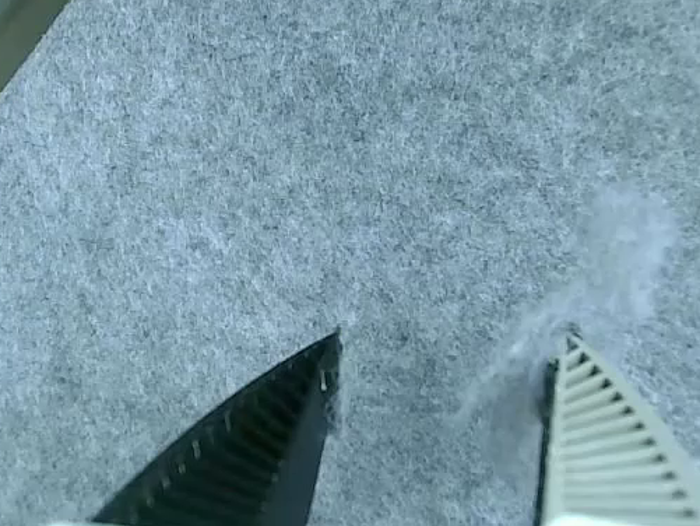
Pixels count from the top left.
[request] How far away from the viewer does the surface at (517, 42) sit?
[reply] approximately 6.3 inches
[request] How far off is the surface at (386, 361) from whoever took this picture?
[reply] approximately 6.6 inches
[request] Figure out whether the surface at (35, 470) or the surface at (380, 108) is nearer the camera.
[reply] the surface at (380, 108)
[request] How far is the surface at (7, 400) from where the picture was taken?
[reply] approximately 8.2 inches
